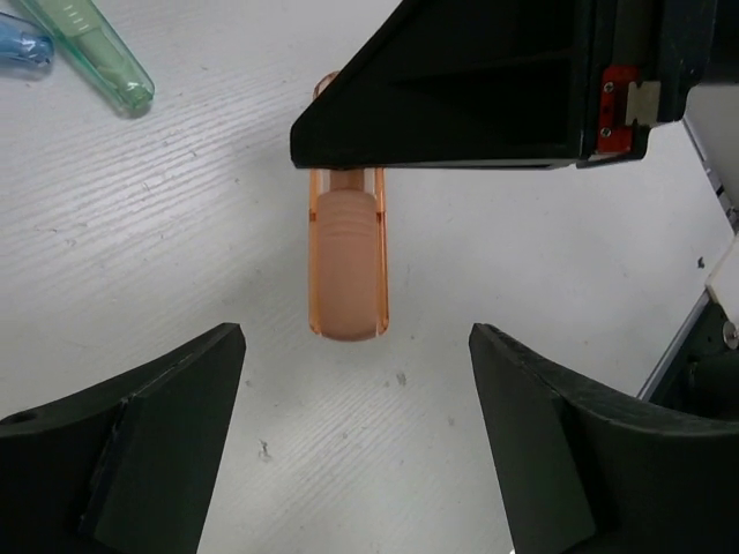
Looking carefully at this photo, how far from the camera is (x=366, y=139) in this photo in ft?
0.42

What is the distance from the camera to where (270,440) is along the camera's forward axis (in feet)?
0.75

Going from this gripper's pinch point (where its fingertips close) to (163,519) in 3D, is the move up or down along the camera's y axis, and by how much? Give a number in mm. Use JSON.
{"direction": "down", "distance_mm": 33}

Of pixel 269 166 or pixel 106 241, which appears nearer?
pixel 106 241

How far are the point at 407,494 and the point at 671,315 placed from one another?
12.92 inches

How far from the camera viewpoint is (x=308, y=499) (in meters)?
0.23

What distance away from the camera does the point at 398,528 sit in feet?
0.84

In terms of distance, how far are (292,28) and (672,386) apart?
16.67 inches

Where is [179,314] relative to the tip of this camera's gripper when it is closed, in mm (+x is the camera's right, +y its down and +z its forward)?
(-87, -1, 68)

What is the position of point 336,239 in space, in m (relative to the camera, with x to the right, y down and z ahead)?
(-0.011, -0.014, 0.140)

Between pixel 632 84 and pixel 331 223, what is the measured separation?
8.5cm

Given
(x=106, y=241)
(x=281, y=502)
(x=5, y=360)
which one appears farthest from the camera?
(x=281, y=502)

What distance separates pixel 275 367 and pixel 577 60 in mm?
191

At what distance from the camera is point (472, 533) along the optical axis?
0.28m

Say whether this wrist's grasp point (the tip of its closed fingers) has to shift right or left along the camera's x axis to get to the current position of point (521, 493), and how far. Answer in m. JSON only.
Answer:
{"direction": "right", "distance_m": 0.039}

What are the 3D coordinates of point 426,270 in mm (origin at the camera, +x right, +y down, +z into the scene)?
(35, -8, 294)

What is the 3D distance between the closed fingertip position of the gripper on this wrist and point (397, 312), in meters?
0.13

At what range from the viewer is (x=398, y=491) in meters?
0.26

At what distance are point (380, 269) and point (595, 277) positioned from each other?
0.30 metres

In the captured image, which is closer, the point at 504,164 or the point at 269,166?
the point at 504,164

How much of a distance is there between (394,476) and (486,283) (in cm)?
14.3

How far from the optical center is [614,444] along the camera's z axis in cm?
6.2

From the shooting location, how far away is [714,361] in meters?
0.40

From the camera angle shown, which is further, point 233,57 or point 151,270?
point 233,57

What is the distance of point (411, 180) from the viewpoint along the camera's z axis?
299mm

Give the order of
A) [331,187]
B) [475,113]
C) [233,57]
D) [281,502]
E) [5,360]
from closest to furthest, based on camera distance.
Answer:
[475,113]
[331,187]
[5,360]
[281,502]
[233,57]

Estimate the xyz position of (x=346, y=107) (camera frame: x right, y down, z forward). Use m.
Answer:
(-0.007, -0.050, 0.129)
